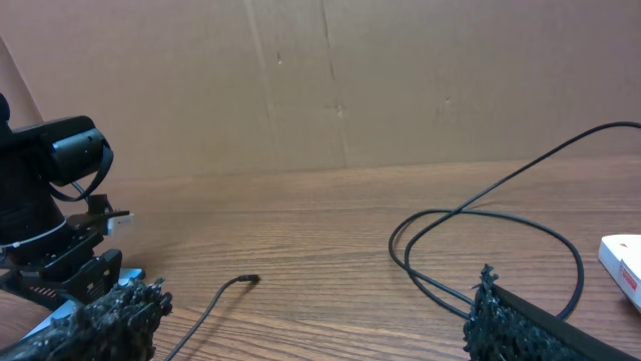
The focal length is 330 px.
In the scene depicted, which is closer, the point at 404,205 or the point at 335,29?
the point at 404,205

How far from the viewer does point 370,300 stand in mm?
335

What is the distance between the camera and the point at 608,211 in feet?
1.275

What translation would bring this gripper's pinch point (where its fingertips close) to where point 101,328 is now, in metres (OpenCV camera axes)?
(-0.047, -0.002, -0.025)

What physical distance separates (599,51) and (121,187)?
994 mm

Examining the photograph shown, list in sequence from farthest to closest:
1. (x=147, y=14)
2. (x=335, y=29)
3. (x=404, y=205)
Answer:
(x=147, y=14) → (x=335, y=29) → (x=404, y=205)

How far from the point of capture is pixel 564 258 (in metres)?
0.336

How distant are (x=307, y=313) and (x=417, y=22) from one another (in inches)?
18.11

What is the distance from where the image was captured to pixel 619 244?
0.304 m

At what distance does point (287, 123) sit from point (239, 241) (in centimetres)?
27.3

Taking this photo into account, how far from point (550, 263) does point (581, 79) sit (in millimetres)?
318

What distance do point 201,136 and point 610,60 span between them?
738 mm

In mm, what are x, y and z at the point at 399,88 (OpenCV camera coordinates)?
(142, -157, 566)

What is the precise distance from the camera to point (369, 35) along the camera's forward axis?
54.5cm

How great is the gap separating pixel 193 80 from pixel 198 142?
0.139 metres

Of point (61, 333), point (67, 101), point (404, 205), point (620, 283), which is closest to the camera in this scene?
point (61, 333)

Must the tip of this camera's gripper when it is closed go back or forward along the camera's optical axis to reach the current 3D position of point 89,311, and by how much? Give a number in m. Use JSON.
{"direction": "back", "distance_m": 0.024}

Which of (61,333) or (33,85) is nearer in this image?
(61,333)

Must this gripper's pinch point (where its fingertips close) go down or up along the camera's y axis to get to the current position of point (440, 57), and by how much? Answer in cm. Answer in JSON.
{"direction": "up", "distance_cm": 23.2}

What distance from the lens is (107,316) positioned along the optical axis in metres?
0.072

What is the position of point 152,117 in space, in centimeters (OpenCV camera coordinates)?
(-38.5, -14.3, 75.4)

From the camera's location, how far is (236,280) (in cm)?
39.8

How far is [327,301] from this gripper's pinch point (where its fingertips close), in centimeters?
26.8

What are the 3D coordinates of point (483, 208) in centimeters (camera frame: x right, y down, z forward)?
(22.7, 4.0, 44.5)

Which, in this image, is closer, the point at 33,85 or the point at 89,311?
the point at 89,311

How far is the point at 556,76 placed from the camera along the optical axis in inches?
19.27

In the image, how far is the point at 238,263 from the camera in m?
0.436
